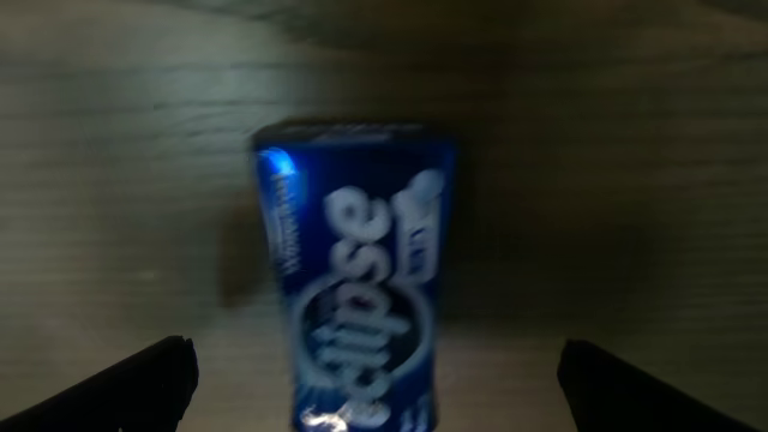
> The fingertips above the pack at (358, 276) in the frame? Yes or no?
no
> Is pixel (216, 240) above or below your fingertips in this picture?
above
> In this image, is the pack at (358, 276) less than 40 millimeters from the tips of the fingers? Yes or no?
yes
